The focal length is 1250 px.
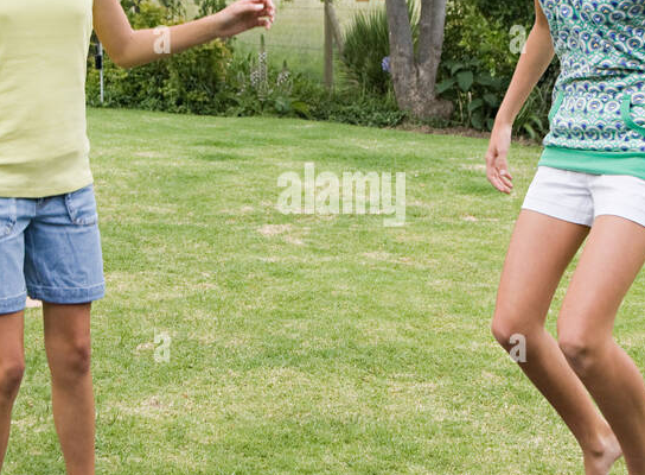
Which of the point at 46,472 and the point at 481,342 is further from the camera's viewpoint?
the point at 481,342

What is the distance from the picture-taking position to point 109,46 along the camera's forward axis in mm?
2848

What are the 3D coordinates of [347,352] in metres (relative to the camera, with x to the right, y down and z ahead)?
(0.10, 0.44, 4.83)

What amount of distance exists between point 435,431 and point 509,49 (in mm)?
8085

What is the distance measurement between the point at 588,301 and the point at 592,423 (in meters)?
0.58

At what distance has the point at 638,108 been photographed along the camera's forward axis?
104 inches

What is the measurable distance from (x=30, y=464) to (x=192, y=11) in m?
13.9

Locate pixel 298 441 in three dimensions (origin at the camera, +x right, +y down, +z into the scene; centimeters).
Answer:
(-8, 64, 390)

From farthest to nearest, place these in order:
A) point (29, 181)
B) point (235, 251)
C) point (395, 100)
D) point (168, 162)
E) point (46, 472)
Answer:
point (395, 100) → point (168, 162) → point (235, 251) → point (46, 472) → point (29, 181)

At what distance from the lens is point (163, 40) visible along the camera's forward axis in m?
2.84

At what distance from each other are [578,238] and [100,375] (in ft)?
7.48

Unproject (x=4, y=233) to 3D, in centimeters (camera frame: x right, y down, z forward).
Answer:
(-64, -1, 251)

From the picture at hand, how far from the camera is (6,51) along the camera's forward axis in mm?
2483

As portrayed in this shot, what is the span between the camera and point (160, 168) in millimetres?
8954

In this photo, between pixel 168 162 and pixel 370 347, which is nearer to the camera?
pixel 370 347

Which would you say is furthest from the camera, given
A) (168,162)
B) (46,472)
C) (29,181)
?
(168,162)

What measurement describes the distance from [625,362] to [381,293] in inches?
119

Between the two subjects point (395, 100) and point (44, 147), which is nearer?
point (44, 147)

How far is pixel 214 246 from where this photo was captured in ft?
21.6

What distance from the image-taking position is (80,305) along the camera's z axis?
271 centimetres

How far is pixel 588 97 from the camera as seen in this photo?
107 inches

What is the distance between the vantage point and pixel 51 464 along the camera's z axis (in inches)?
146

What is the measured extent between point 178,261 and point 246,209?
139cm
